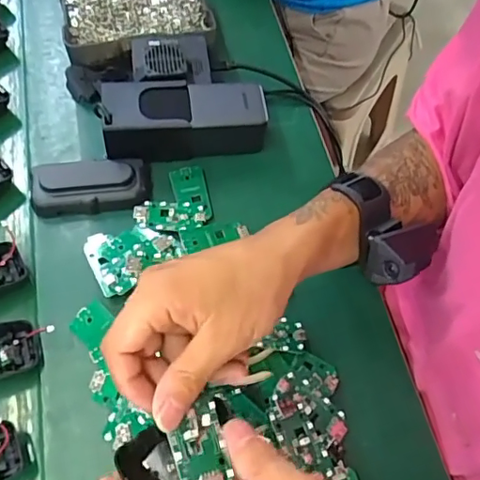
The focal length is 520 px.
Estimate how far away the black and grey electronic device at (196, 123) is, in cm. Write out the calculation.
Edge pixels: (103, 123), (267, 123)
Actual span ≈ 16.1 cm
Span in the image = 267 − 103 = 164 px
Distance from the camera = focal length × actual span ÷ span in the image = 520 × 16.1 ÷ 164 = 51.0 cm
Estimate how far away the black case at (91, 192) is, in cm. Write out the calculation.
Edge pixels: (31, 192), (151, 182)
Actual span ≈ 11.3 cm
Span in the image = √((151 − 31)² + (192 − 182)²) = 120 px
Distance from the camera = focal length × actual span ÷ span in the image = 520 × 11.3 ÷ 120 = 49.0 cm
